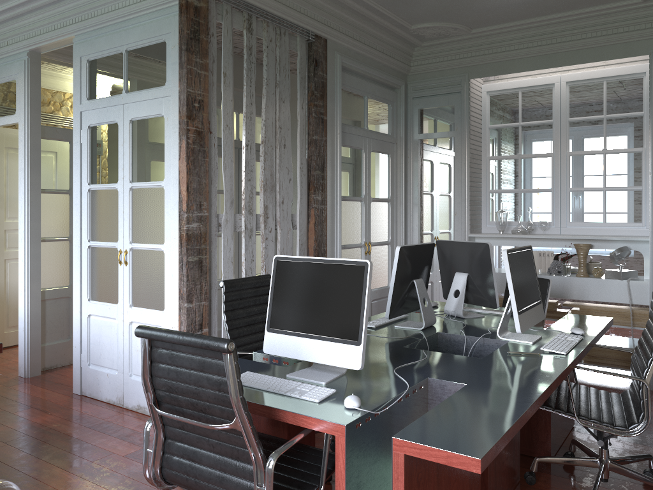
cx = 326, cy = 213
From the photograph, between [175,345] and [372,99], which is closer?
[175,345]

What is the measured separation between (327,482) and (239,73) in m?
4.10

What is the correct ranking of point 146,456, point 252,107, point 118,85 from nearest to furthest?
point 146,456 → point 252,107 → point 118,85

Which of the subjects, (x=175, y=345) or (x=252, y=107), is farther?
(x=252, y=107)

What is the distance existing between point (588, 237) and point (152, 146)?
357cm

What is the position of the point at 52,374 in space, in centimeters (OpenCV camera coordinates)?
(-238, 140, 491)

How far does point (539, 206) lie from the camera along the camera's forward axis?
530 centimetres

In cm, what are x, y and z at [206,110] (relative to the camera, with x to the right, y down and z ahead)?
(-73, -62, 342)

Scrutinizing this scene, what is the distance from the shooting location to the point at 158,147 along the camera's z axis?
3862 millimetres

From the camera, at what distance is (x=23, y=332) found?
4801 mm

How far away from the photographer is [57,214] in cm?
513

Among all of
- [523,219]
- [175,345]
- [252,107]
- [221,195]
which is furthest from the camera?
[221,195]

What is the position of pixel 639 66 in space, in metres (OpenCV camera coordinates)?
(2.67, -1.25, 4.81)

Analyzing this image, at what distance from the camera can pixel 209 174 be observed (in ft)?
11.5

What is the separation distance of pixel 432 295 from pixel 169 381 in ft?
15.7

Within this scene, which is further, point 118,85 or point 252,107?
point 118,85

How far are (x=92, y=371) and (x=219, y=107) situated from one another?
2.75m

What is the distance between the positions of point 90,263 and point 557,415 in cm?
341

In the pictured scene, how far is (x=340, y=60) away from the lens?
15.1 feet

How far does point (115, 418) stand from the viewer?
385 cm

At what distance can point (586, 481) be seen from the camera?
295 cm

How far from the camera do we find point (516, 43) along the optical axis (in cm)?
499

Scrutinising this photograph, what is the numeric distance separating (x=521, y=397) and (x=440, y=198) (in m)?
4.61
